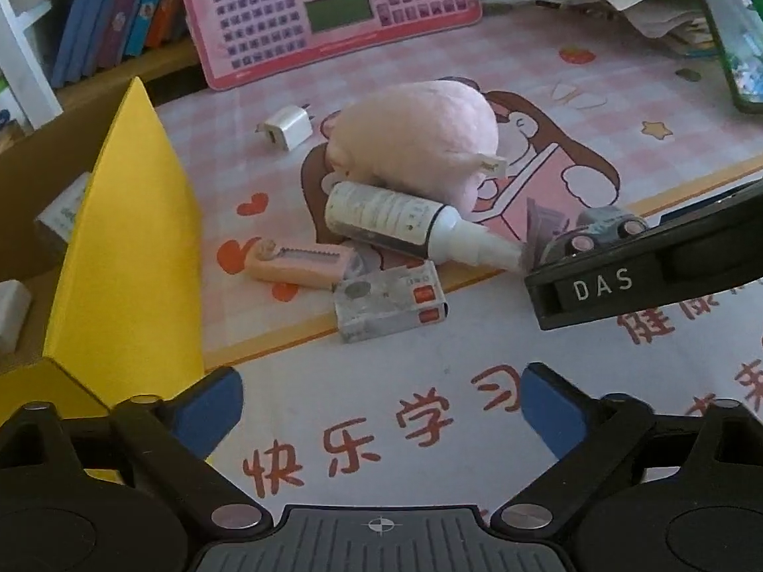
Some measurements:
width of the pink plush toy ... 6.9 cm
Euclidean distance the pink plush toy seen at (x=423, y=140) to the white charger block seen at (x=0, y=316) ... 31.6 cm
the pink plush toy range from camera ... 26.5 cm
lens-to-yellow cardboard box distance ... 16.3 cm
distance from camera to the white charger block seen at (x=0, y=316) ... 27.5 cm
